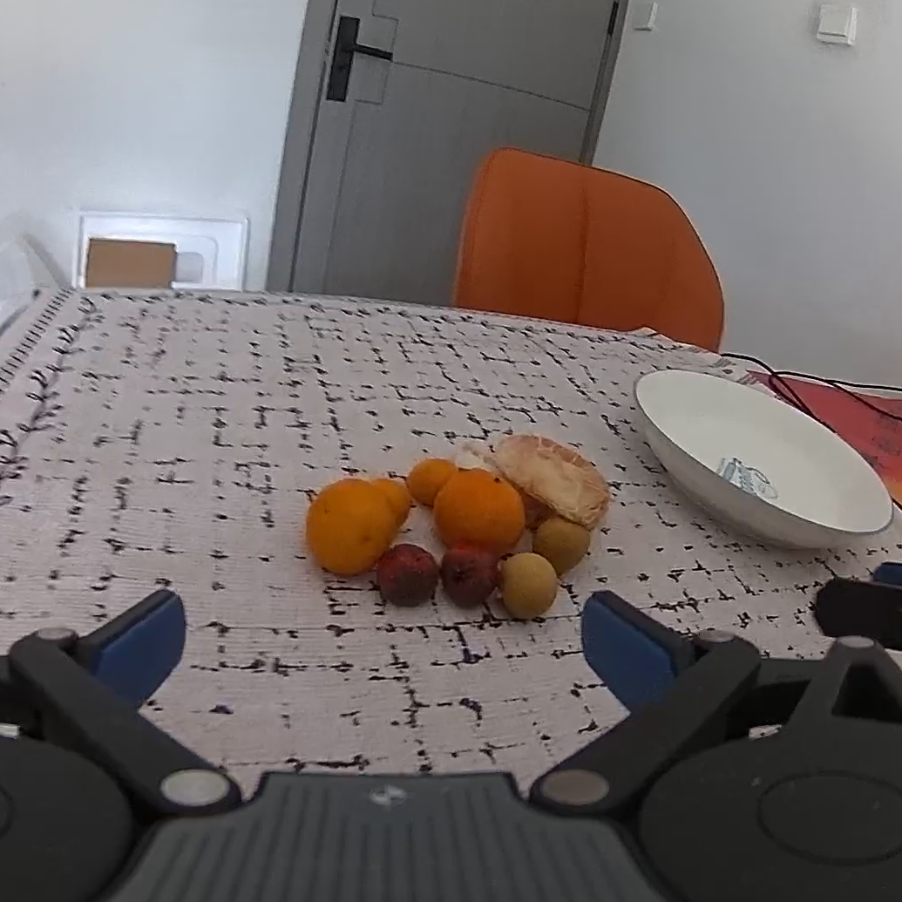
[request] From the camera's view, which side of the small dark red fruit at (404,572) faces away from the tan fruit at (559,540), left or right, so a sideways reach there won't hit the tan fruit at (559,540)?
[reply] Left
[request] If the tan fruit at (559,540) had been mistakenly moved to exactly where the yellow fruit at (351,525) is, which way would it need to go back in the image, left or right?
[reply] Right
